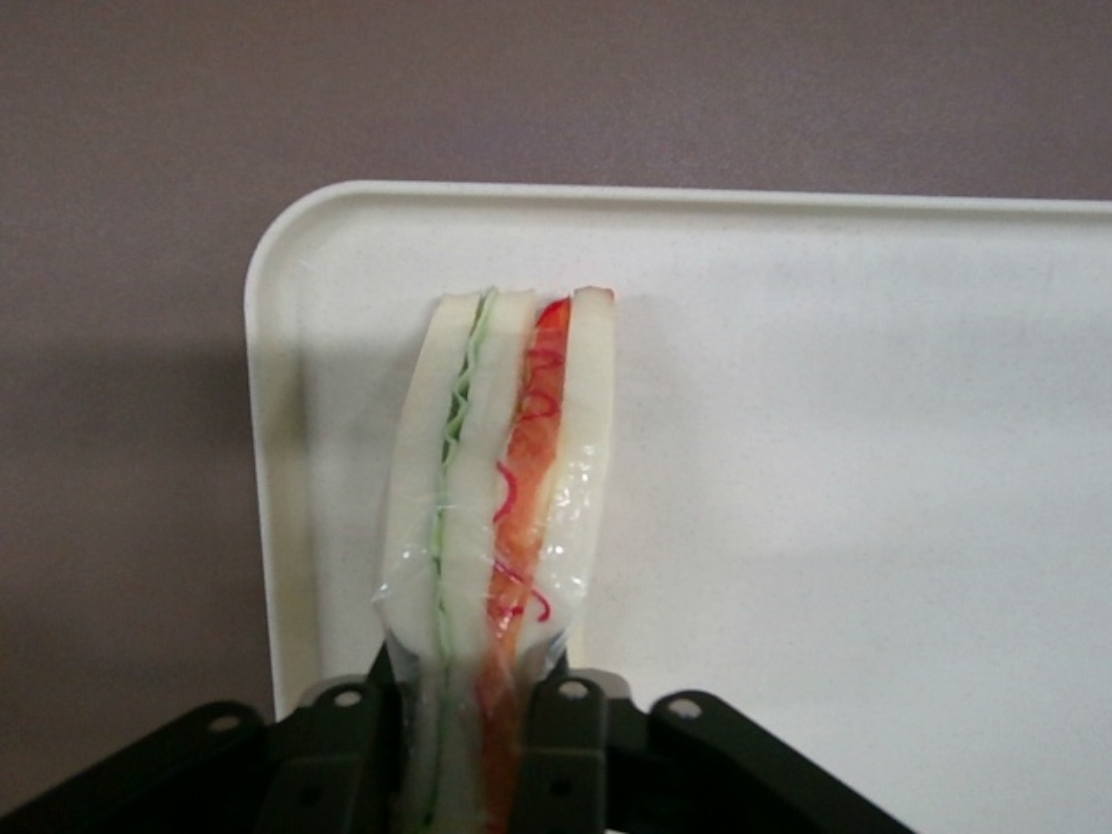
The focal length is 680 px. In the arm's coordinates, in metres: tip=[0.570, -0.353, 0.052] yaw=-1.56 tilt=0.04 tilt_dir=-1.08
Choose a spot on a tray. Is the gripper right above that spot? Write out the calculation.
Tray: at (869, 435)
Going straight down, the gripper lands at: (510, 641)
Error right in the image ≈ 0.111 m
Error up in the image ≈ 0.041 m
Image right, in the arm's axes = (cos(yaw), sin(yaw)) = (cos(-1.56), sin(-1.56)) = (0.011, -1.000)
Image up, in the arm's axes = (-sin(yaw), cos(yaw)) = (1.000, 0.011)
Move = error right × image right + error up × image up = 0.111 × (0.011, -1.000) + 0.041 × (1.000, 0.011) = (0.042, -0.111) m
Goal = tip + move = (0.570, -0.353) + (0.042, -0.111) = (0.612, -0.464) m
Length of the move = √(0.042² + (-0.111)²) = 0.119 m
Lined up (within 0.02 m)? 0.119 ≥ 0.02, so no
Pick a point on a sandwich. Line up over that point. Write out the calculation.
Sandwich: at (504, 522)
Going straight down, the gripper lands at: (510, 641)
Error right in the image ≈ 0.001 m
Error up in the image ≈ 0.040 m
Image right, in the arm's axes = (cos(yaw), sin(yaw)) = (cos(-1.56), sin(-1.56)) = (0.011, -1.000)
Image up, in the arm's axes = (-sin(yaw), cos(yaw)) = (1.000, 0.011)
Move = error right × image right + error up × image up = 0.001 × (0.011, -1.000) + 0.040 × (1.000, 0.011) = (0.040, -0.001) m
Goal = tip + move = (0.570, -0.353) + (0.040, -0.001) = (0.610, -0.354) m
Length of the move = √(0.040² + (-0.001)²) = 0.040 m
Lined up before moving (within 0.02 m)? 0.040 ≥ 0.02, so no
